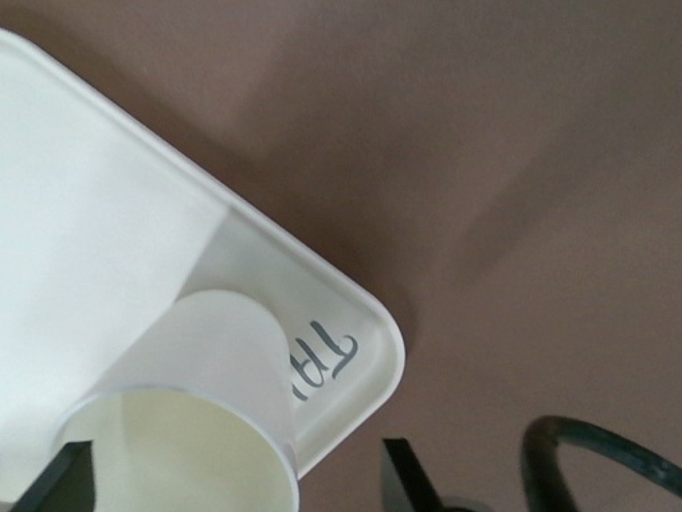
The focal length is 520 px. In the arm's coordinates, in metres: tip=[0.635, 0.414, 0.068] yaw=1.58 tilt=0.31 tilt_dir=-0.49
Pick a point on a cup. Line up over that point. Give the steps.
Cup: at (191, 460)
Going straight down, the gripper lands at: (245, 421)
Error right in the picture ≈ -0.018 m
Error up in the picture ≈ -0.014 m
Picture right, in the arm's axes = (cos(yaw), sin(yaw)) = (cos(1.58), sin(1.58)) = (-0.009, 1.000)
Picture up, in the arm's axes = (-sin(yaw), cos(yaw)) = (-1.000, -0.009)
Move = error right × picture right + error up × picture up = -0.018 × (-0.009, 1.000) + (-0.014) × (-1.000, -0.009) = (0.014, -0.018) m
New position = tip + move = (0.635, 0.414) + (0.014, -0.018) = (0.649, 0.396) m
Length of the move = √(0.014² + (-0.018)²) = 0.023 m
Already lined up (within 0.02 m)? 0.023 ≥ 0.02, so no
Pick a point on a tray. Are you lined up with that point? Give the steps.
Tray: at (14, 204)
Going straight down, the gripper lands at: (245, 421)
Error right in the picture ≈ -0.104 m
Error up in the picture ≈ 0.059 m
Picture right, in the arm's axes = (cos(yaw), sin(yaw)) = (cos(1.58), sin(1.58)) = (-0.009, 1.000)
Picture up, in the arm's axes = (-sin(yaw), cos(yaw)) = (-1.000, -0.009)
Move = error right × picture right + error up × picture up = -0.104 × (-0.009, 1.000) + 0.059 × (-1.000, -0.009) = (-0.058, -0.105) m
New position = tip + move = (0.635, 0.414) + (-0.058, -0.105) = (0.577, 0.309) m
Length of the move = √((-0.058)² + (-0.105)²) = 0.120 m
Lined up (within 0.02 m)? 0.120 ≥ 0.02, so no
